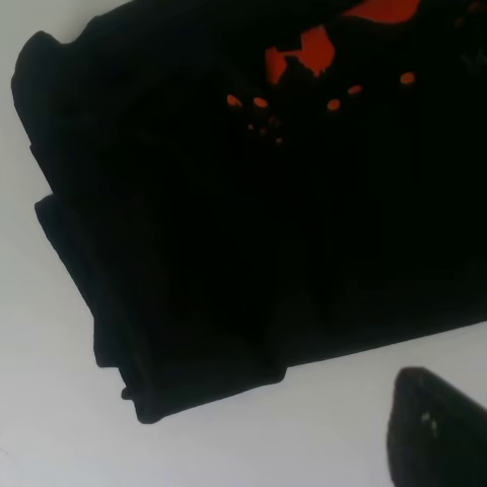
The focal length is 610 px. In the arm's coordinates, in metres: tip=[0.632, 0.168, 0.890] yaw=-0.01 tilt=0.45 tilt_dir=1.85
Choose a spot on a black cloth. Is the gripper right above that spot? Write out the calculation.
Black cloth: pixel (247, 225)
Spot straight below the gripper: (223, 321)
Offset right in the picture ≈ 0.012 m
Offset up in the picture ≈ 0.041 m
Picture right, in the arm's axes = (cos(yaw), sin(yaw)) = (cos(-0.01), sin(-0.01)) = (1.000, -0.010)
Picture up, in the arm's axes = (-sin(yaw), cos(yaw)) = (0.010, 1.000)
Move = offset right × picture right + offset up × picture up = 0.012 × (1.000, -0.010) + 0.041 × (0.010, 1.000) = (0.012, 0.041) m
New position = tip + move = (0.632, 0.168) + (0.012, 0.041) = (0.644, 0.209) m
Distance to move = √(0.012² + 0.041²) = 0.043 m
Lined up (within 0.02 m)? 0.043 ≥ 0.02, so no
